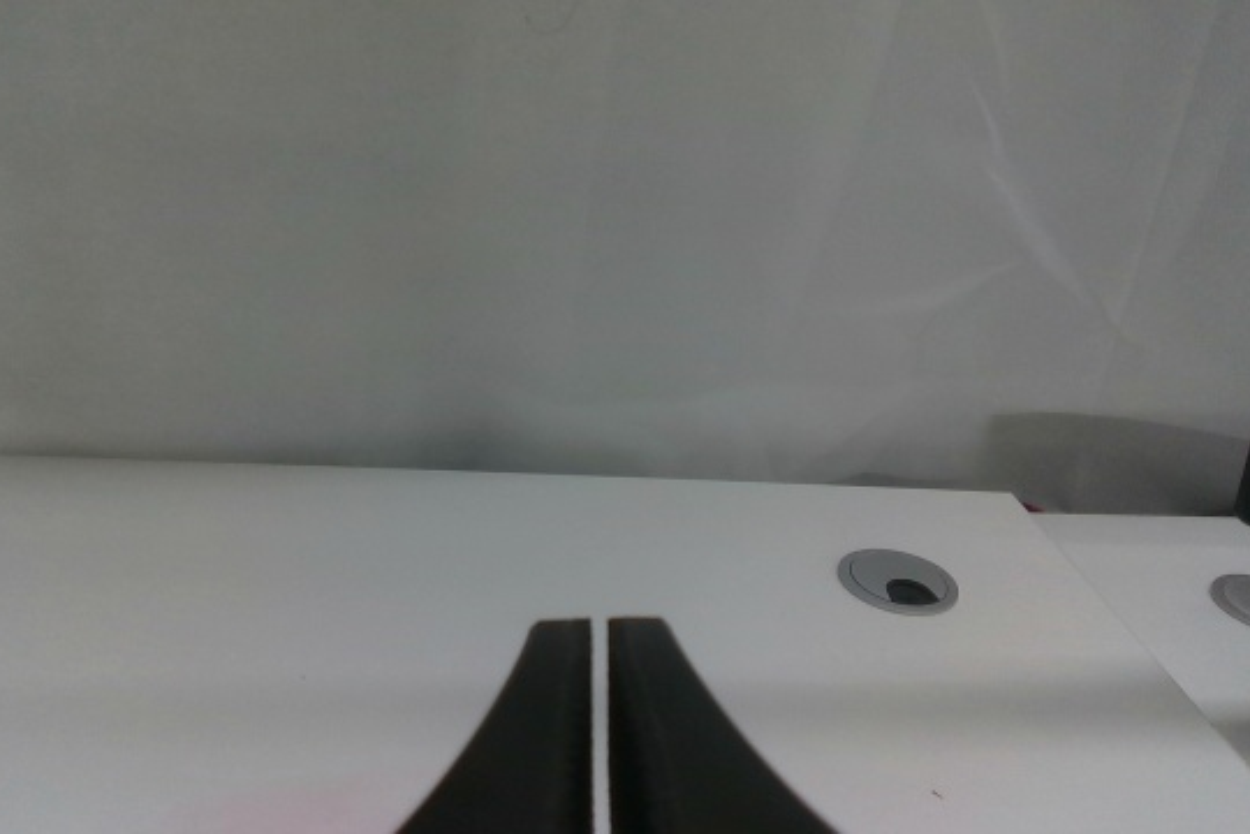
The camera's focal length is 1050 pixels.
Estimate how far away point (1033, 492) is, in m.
0.691
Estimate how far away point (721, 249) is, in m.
0.587
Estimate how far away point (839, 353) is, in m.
0.627
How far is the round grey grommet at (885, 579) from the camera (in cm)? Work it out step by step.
Physical size ≈ 5.7 cm
Edges: (840, 572), (956, 591)
Size in pixels = sqrt((956 - 840)^2 + (591 - 572)^2) = 118 px
Depth = focal length * physical size / size in pixels = 1050 * 5.7 / 118 = 50.7 cm
